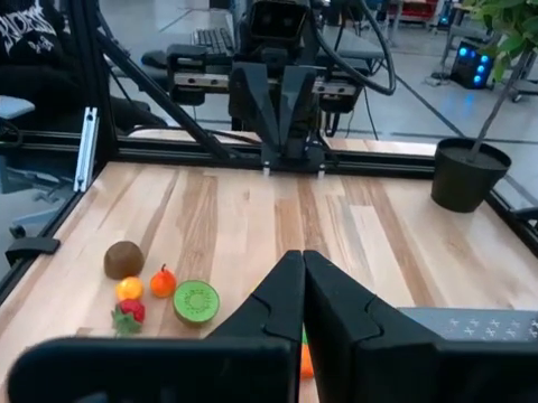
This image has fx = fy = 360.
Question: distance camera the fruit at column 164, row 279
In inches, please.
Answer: 17.1 inches

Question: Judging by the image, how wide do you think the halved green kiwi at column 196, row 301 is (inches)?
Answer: 1.9 inches

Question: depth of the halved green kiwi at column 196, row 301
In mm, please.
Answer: 399 millimeters

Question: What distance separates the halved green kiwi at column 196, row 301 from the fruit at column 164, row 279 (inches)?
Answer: 2.4 inches

